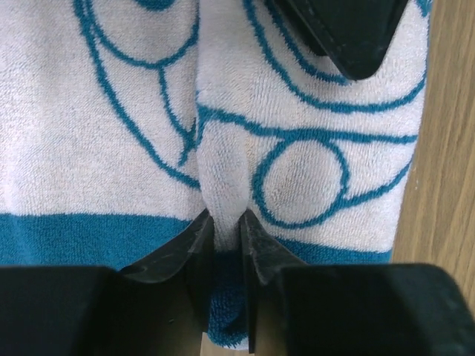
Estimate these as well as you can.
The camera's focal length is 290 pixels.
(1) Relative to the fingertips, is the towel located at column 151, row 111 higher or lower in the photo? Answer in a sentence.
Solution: The towel located at column 151, row 111 is higher in the photo.
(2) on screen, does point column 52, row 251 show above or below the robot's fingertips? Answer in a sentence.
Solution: In the image, point column 52, row 251 is below the robot's fingertips.
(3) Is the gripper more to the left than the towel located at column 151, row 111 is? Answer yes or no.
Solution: No
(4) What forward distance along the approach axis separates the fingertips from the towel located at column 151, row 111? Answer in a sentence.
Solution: The towel located at column 151, row 111 lies ahead of the gripper tips, along the gripper axis, by 4 centimeters.
